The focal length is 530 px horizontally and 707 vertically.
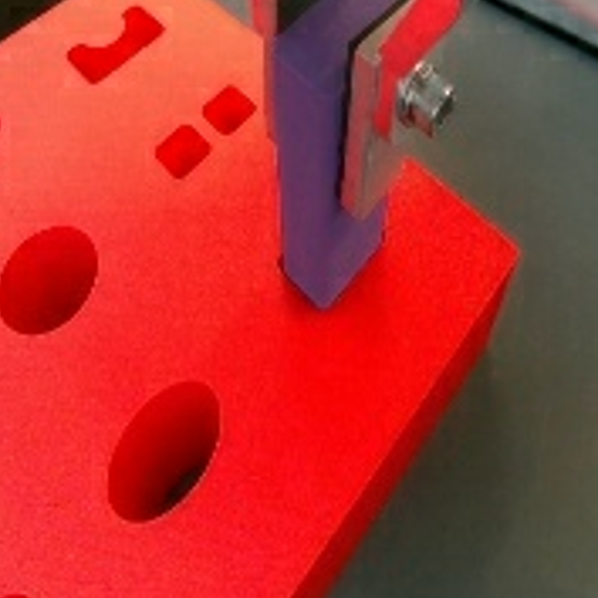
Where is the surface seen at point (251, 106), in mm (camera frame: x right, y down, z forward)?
(-20, -62, 224)

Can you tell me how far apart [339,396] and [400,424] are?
19mm

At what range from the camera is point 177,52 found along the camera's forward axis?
0.780ft

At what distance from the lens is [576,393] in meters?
0.22

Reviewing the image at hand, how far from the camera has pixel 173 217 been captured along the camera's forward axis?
0.643ft

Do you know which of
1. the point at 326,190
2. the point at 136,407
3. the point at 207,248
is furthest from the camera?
the point at 207,248

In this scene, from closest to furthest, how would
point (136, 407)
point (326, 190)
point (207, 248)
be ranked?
point (326, 190) < point (136, 407) < point (207, 248)

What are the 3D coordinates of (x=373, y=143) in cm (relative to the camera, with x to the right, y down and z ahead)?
(1.8, -2.8, 12.7)

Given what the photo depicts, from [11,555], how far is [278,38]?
0.414ft

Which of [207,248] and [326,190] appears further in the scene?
[207,248]

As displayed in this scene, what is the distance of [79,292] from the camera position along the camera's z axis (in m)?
0.21

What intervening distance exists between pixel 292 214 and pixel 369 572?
10.0 centimetres

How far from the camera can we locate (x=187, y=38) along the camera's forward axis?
0.24 meters

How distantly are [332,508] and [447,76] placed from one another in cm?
21.8

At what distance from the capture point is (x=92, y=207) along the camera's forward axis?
19.9 centimetres

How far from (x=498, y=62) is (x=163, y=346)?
238 mm

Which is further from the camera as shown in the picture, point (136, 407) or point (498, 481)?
point (498, 481)

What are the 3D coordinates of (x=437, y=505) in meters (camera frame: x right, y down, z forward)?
(0.051, 0.057, 0.200)

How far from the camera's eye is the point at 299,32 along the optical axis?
12.8cm

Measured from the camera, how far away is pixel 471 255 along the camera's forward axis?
0.604ft

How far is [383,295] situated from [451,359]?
27 millimetres

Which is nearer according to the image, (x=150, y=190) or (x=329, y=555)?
(x=329, y=555)

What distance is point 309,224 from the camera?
15.6 centimetres
